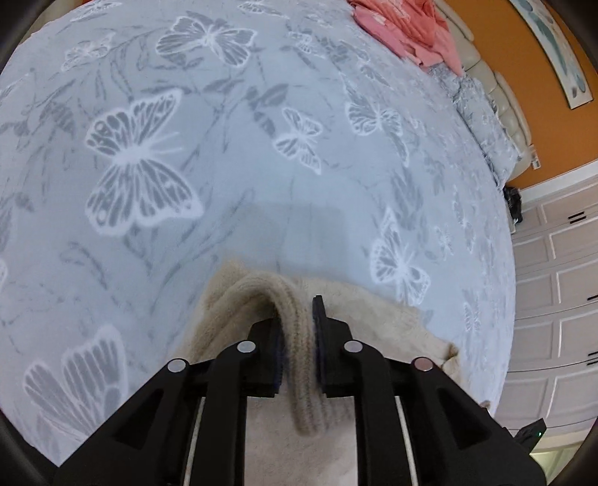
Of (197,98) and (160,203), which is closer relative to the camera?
(160,203)

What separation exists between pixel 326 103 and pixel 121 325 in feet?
0.91

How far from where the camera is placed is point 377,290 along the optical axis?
0.19m

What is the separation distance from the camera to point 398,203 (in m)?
0.25

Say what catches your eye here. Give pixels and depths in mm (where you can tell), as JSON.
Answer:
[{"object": "butterfly-print bedspread", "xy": [261, 187], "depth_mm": 157}, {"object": "cream knit sweater", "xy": [374, 310], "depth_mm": 179}, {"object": "pillows", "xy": [486, 123]}]

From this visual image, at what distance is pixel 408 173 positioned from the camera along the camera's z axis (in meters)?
0.28

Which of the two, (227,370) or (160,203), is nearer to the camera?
(227,370)

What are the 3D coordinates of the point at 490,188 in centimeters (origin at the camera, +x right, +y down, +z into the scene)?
(87.9, -25.2, 75.4)

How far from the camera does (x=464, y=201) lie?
0.41 metres

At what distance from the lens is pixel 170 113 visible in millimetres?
131

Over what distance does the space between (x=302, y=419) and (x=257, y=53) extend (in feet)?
1.04

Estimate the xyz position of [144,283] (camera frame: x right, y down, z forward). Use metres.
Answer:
(-0.083, 0.022, 0.103)

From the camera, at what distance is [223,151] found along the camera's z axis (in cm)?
14.8

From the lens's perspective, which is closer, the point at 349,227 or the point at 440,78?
the point at 349,227

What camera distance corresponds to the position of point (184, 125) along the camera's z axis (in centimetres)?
13.5

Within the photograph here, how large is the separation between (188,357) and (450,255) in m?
0.36

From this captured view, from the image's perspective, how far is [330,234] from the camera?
17.8 cm

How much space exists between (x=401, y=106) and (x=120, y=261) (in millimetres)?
478
